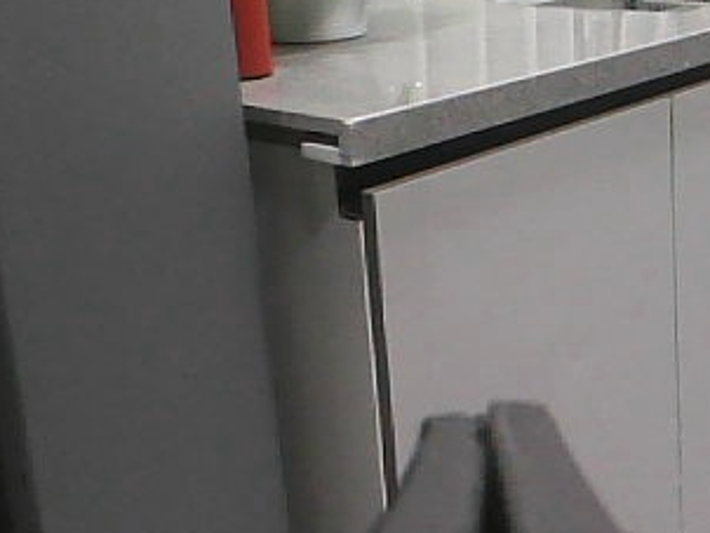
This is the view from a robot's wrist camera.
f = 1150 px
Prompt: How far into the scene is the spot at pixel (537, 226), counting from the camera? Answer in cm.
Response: 116.8

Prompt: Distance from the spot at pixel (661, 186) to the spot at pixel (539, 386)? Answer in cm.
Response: 29.8

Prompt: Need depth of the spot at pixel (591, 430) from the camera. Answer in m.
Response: 1.270

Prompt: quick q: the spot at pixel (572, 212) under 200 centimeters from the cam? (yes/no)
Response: Yes

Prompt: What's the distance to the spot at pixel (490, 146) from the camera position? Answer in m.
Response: 1.114

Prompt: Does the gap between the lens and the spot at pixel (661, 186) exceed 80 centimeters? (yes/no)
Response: Yes

